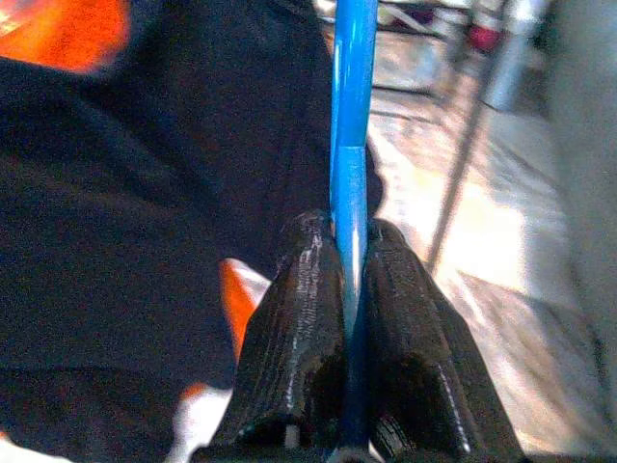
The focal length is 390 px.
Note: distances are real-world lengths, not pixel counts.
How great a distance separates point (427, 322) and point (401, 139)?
111.0cm

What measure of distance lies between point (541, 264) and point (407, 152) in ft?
1.44

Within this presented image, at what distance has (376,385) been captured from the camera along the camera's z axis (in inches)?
2.50

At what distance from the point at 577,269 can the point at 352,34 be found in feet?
2.90

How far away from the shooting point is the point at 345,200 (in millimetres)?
86

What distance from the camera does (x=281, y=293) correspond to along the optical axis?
6.6cm

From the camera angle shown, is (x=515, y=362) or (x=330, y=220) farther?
(x=515, y=362)

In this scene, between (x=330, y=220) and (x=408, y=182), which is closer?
(x=330, y=220)

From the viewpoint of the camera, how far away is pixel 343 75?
9.0 cm

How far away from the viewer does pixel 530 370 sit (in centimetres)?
74.3

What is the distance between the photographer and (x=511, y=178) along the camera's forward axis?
1011 millimetres

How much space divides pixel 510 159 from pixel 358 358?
1.14m

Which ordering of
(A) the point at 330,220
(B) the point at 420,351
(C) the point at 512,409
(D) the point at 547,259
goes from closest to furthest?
(B) the point at 420,351 < (A) the point at 330,220 < (C) the point at 512,409 < (D) the point at 547,259

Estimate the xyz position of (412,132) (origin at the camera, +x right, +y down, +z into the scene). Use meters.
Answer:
(0.301, -0.274, 1.127)

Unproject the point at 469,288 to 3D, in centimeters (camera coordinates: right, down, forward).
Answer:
(35.0, 13.6, 84.2)

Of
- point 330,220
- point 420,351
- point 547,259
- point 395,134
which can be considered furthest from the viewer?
point 395,134

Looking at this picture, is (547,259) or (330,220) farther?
(547,259)

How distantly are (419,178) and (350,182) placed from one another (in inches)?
38.62

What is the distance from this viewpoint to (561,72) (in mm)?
925

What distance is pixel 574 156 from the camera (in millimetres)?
840

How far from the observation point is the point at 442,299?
2.67 inches

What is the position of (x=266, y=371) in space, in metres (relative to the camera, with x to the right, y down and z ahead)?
(-0.006, 0.021, 0.056)

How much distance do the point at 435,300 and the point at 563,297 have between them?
93.9 cm
